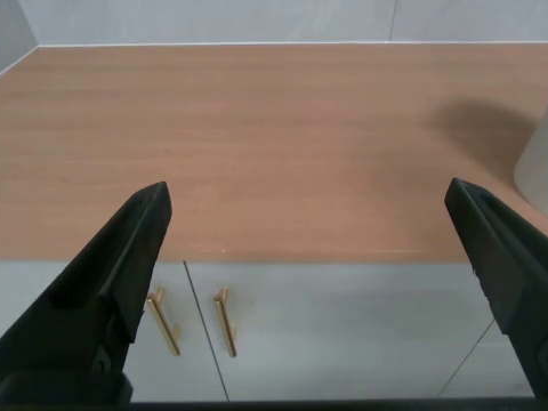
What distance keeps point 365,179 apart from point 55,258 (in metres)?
0.37

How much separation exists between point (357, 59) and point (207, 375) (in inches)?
27.35

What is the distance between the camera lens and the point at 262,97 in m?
0.65

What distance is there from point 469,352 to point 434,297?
22.8 centimetres

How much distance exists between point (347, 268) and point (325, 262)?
1.13 inches

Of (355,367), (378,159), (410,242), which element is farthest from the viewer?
(355,367)

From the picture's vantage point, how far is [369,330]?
0.53 metres

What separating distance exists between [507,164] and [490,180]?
52 mm

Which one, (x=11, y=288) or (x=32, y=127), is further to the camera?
(x=32, y=127)

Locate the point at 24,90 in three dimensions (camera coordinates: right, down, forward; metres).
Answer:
(-0.456, -0.211, 0.684)

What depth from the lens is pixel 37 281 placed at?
43.3cm

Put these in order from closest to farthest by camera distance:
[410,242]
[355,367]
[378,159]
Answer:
[410,242], [378,159], [355,367]

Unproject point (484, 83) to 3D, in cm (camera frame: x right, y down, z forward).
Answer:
(39.7, -22.9, 67.7)

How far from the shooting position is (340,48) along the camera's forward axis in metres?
0.81

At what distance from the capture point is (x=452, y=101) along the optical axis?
0.63 metres

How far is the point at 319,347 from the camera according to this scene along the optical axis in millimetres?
578

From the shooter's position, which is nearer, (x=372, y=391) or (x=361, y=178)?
(x=361, y=178)

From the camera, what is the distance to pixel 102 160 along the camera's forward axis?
0.52 meters

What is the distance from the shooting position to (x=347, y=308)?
477mm

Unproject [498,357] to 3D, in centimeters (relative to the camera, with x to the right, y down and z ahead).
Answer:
(39.2, 26.6, 62.1)

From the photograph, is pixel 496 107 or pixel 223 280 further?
pixel 496 107

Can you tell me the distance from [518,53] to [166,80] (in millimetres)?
747

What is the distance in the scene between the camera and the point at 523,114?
1.938ft
